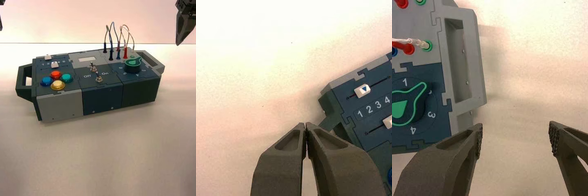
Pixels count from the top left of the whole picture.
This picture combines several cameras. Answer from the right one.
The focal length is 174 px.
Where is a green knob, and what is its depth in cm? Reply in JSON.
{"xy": [404, 106], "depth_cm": 19.9}
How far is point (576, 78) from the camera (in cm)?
29.1
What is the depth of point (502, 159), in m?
0.308
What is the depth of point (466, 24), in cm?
21.7
